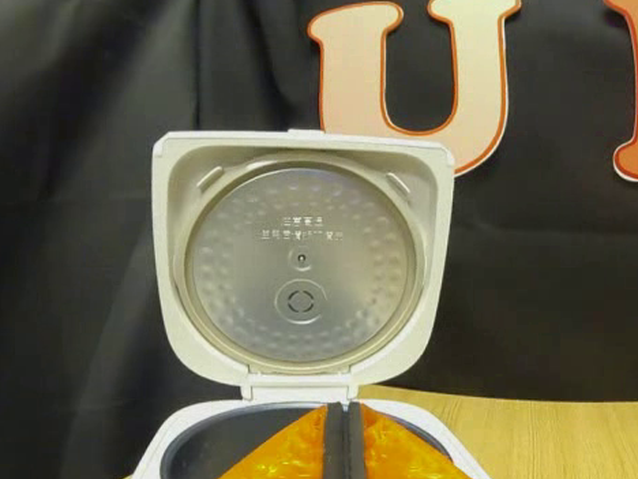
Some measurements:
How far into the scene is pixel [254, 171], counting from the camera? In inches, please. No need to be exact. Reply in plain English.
I'd estimate 13 inches.
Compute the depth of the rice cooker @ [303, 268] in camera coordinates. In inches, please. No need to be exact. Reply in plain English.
Depth: 14 inches.
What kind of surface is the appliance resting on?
A light wooden tabletop
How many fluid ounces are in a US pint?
There are 16 fluid ounces in a US pint.
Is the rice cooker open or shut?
It is open, with its lid standing up.
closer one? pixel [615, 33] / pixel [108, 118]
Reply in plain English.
It looks like pixel [615, 33] is nearer.
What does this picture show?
A white rice cooker with its lid raised sits on a wooden surface in front of a dark cloth with big cut-out letters on it, and orange gripper fingers reach in from the bottom.
